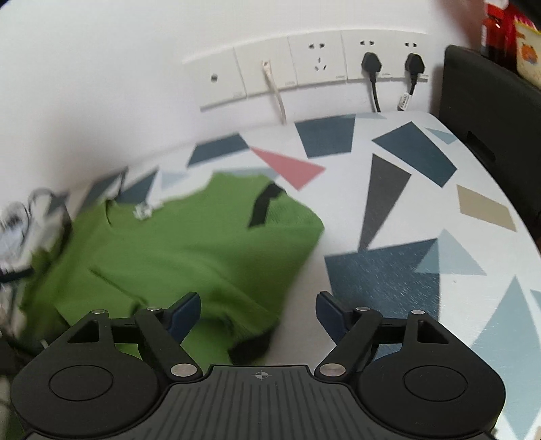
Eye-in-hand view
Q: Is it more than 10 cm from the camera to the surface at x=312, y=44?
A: Yes
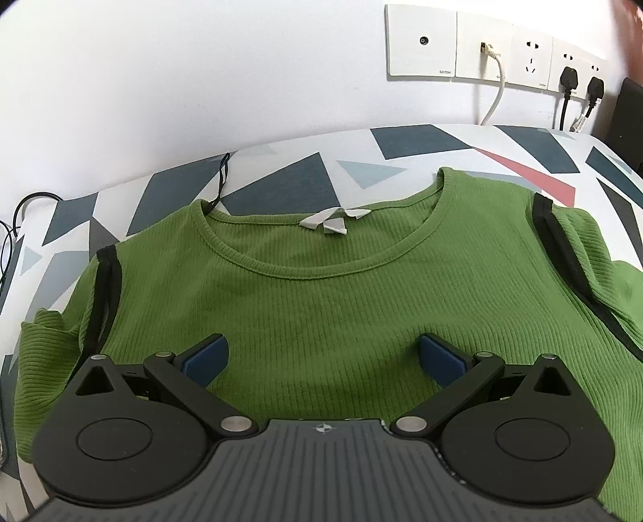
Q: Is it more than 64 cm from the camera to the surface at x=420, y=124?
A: No
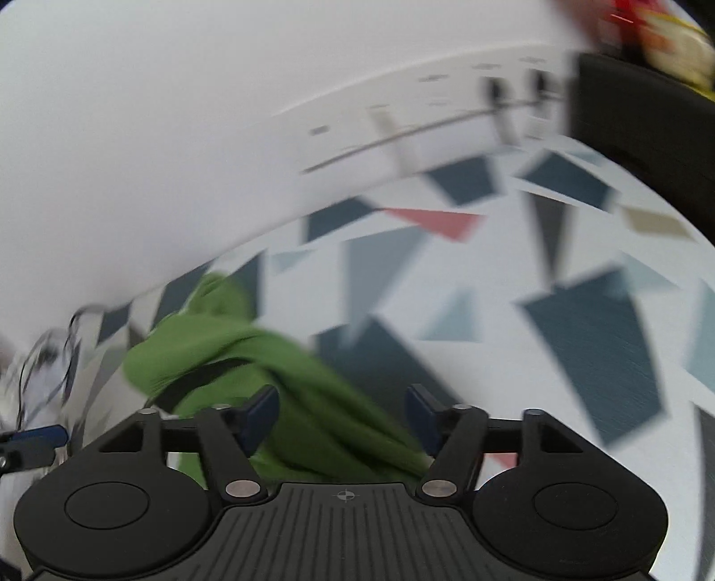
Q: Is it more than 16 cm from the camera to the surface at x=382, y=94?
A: Yes
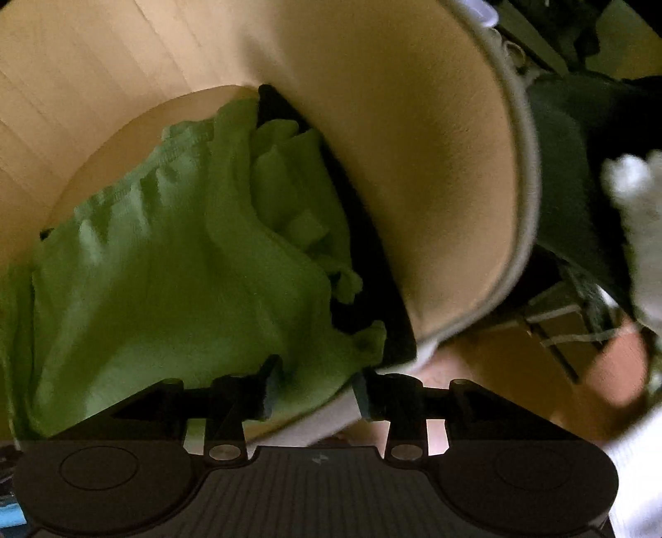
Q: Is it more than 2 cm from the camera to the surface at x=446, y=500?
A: Yes
